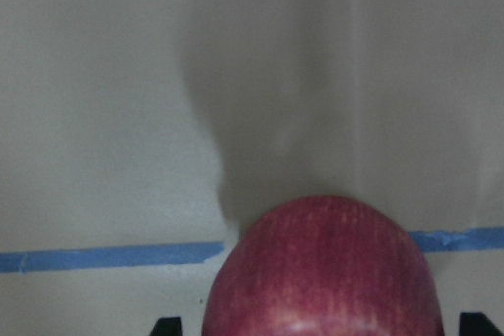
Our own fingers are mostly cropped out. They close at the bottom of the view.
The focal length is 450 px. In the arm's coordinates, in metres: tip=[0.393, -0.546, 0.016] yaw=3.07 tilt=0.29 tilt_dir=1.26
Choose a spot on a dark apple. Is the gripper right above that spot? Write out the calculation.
Dark apple: at (323, 305)
Spot straight below the gripper: (318, 287)
Offset right in the image ≈ 0.001 m
Offset up in the image ≈ 0.040 m (as if seen from straight overhead; perspective puts the point's pixel below the landing spot)
Image right, in the arm's axes = (cos(yaw), sin(yaw)) = (cos(3.07), sin(3.07)) = (-0.997, 0.072)
Image up, in the arm's axes = (-sin(yaw), cos(yaw)) = (-0.072, -0.997)
Move = offset right × image right + offset up × image up = 0.001 × (-0.997, 0.072) + 0.040 × (-0.072, -0.997) = (-0.004, -0.040) m
Goal = tip + move = (0.393, -0.546) + (-0.004, -0.040) = (0.389, -0.586) m
Length of the move = √((-0.004)² + (-0.040)²) = 0.040 m
Lined up (within 0.02 m)? 0.040 ≥ 0.02, so no
